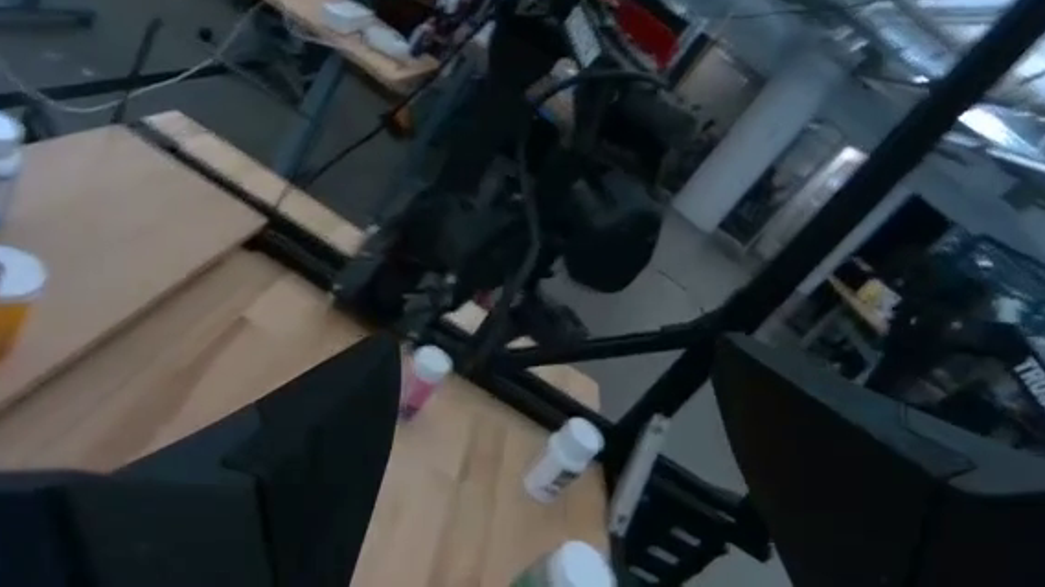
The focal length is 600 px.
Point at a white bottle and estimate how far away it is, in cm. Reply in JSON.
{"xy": [576, 440], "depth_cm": 63.5}
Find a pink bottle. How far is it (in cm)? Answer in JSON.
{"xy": [429, 367], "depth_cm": 60.5}
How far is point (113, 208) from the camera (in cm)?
55.6
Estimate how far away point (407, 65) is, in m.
2.219
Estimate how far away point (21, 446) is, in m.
0.396
